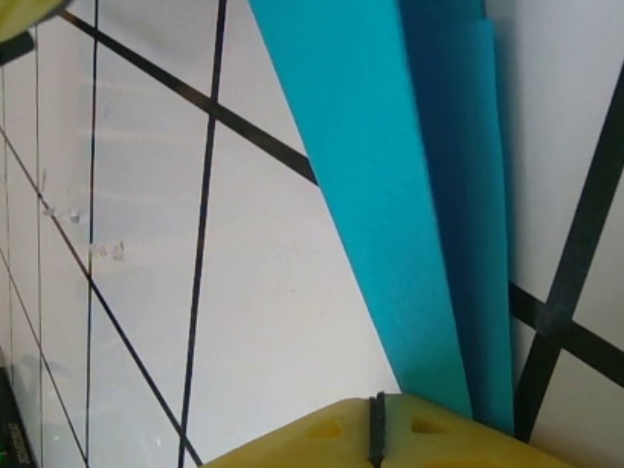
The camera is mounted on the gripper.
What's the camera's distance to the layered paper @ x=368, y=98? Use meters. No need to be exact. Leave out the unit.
0.08
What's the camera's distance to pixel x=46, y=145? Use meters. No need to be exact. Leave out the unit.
0.31
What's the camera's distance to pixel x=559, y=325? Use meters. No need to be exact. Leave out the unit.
0.07
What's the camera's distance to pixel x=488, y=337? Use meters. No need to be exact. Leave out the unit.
0.08
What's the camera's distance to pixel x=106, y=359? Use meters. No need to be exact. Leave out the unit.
0.25
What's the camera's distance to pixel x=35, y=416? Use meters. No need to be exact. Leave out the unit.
0.42
